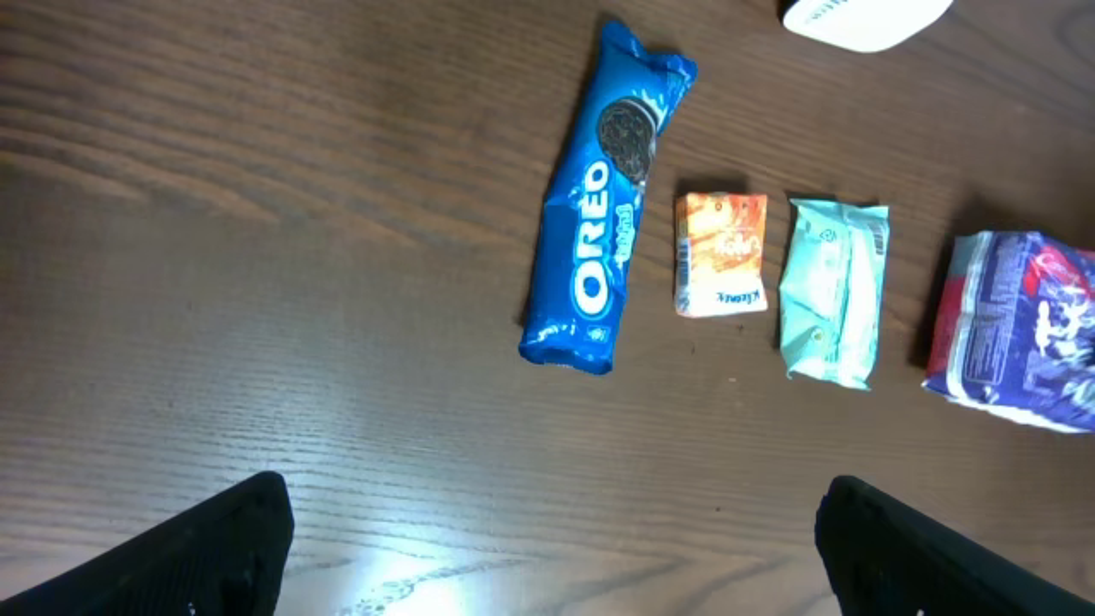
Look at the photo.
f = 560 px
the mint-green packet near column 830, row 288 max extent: 12 cm.
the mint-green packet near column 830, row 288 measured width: 7 cm.
